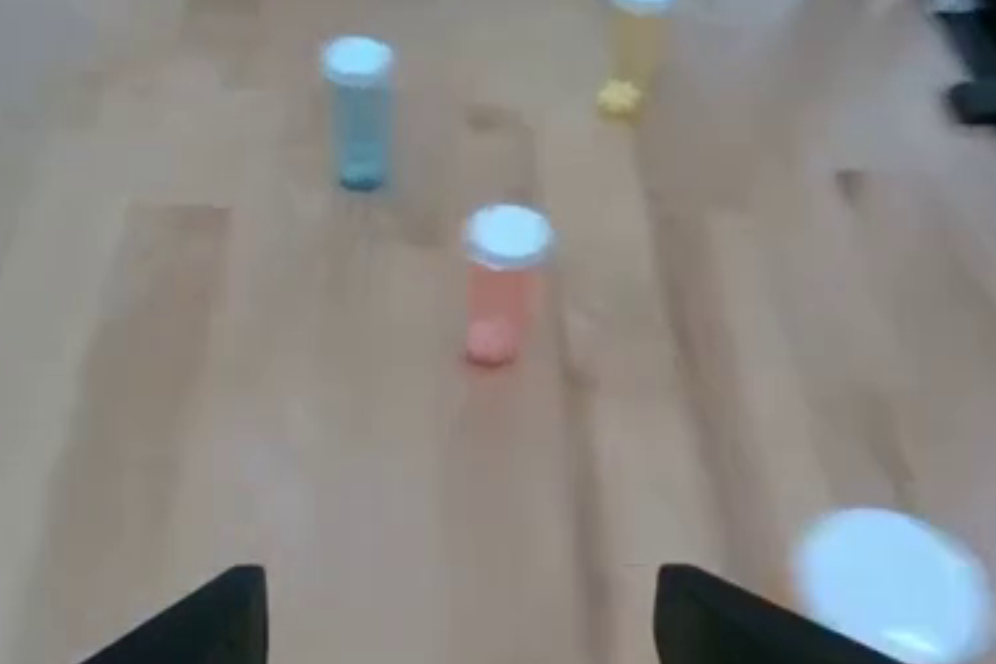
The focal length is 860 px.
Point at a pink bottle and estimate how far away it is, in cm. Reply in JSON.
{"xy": [507, 230], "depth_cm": 29.0}
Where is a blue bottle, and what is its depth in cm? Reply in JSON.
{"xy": [357, 56], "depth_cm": 34.6}
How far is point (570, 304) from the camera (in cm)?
35.4
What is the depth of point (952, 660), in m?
0.20
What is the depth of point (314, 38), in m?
0.46
